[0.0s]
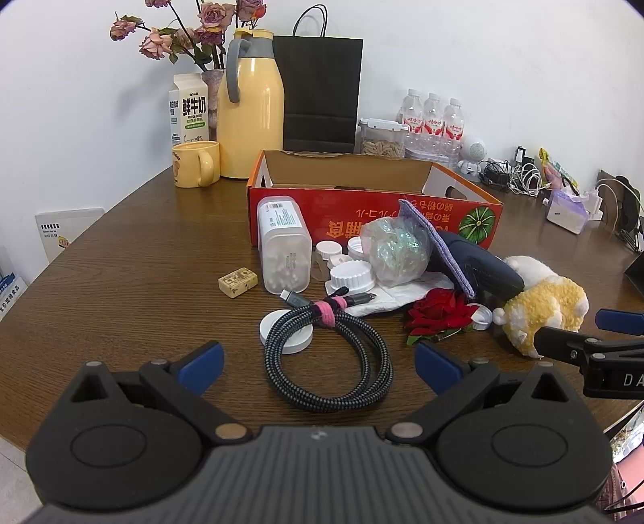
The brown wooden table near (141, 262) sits 30.2 cm from the camera.
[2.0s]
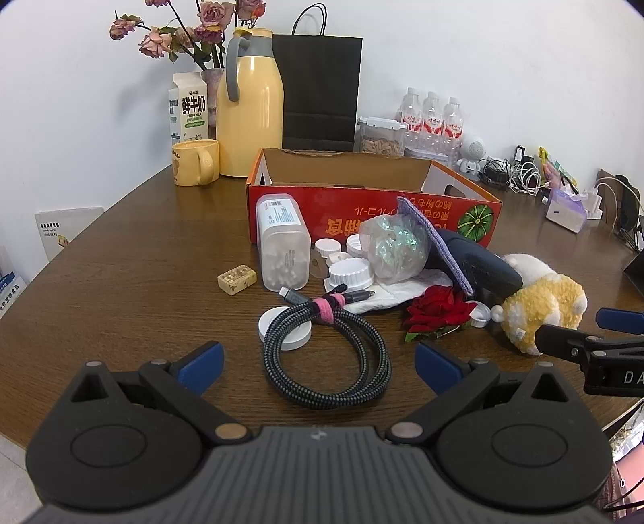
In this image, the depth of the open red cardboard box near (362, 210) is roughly 33.1 cm.
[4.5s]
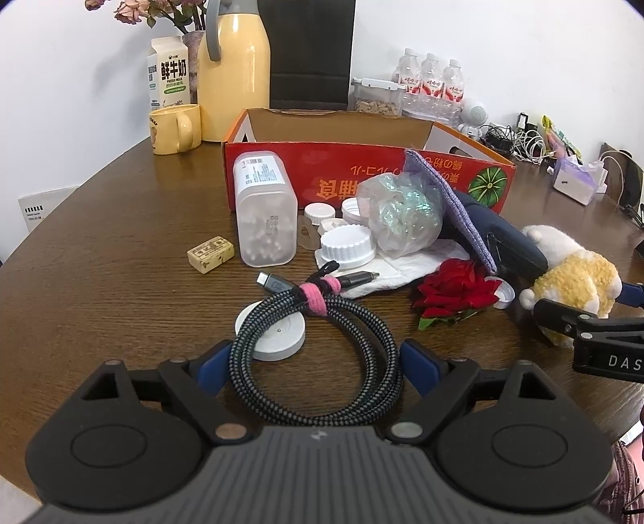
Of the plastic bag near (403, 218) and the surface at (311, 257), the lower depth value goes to the plastic bag near (403, 218).
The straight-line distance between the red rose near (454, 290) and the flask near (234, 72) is 48.8 cm.
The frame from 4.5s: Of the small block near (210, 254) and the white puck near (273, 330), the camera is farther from the small block.
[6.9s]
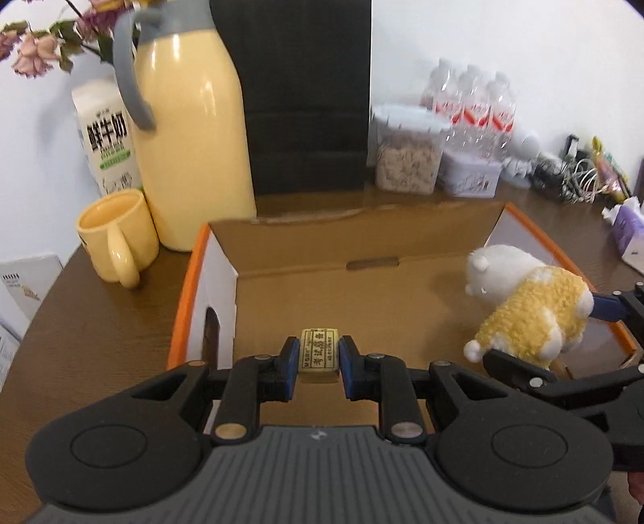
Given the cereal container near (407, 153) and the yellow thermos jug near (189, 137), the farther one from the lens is the cereal container.
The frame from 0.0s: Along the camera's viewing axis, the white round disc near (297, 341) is 21.4 cm out.
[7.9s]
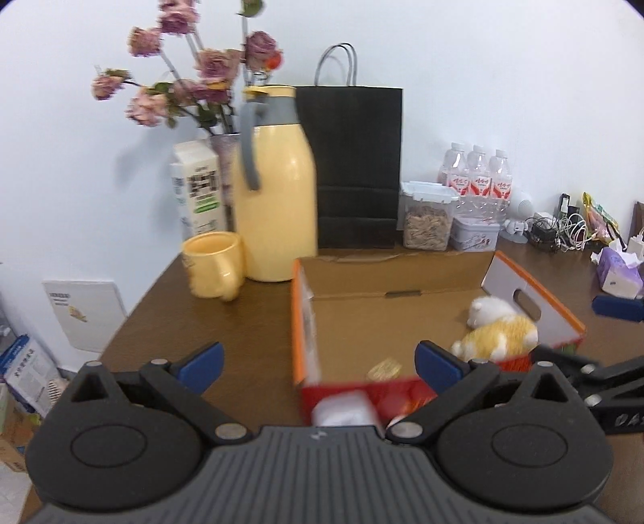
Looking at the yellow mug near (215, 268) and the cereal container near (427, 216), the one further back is the cereal container.
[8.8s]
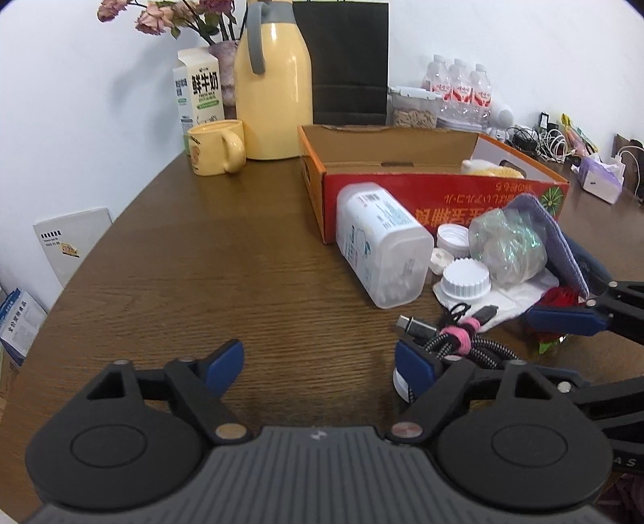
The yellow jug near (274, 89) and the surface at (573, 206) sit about 56.9 cm from each other.
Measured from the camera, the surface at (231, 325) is 21.0 cm away.
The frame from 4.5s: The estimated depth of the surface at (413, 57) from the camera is 59.6 cm.
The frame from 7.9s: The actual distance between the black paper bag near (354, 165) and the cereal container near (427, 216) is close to 17.7 cm.
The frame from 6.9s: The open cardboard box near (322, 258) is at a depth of 30.9 cm.
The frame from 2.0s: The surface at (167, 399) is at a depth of 6.9 cm.
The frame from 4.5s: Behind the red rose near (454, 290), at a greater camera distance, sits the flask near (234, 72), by 24.8 cm.
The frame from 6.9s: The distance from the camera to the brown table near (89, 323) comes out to 25.4 cm.
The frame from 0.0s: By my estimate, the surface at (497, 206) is 34.4 cm from the camera.
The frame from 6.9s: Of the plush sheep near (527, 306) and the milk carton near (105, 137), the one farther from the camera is the milk carton.
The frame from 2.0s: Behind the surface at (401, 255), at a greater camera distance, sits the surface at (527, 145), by 52.6 cm.
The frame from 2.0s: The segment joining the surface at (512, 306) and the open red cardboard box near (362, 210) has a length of 18.9 cm.
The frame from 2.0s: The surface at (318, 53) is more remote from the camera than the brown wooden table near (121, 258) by 26.1 cm.
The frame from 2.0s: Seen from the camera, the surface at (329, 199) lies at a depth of 31.9 cm.
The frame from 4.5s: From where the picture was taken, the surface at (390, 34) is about 57.6 cm away.
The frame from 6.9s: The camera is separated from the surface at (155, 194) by 29.8 cm.
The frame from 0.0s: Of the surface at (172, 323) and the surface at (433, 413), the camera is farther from the surface at (172, 323).
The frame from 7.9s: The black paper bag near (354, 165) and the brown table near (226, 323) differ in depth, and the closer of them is the brown table.
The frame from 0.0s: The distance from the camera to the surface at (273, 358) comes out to 18.8 cm.
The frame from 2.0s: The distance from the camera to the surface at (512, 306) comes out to 21.8 cm.
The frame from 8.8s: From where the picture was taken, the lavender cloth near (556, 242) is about 17.1 cm away.
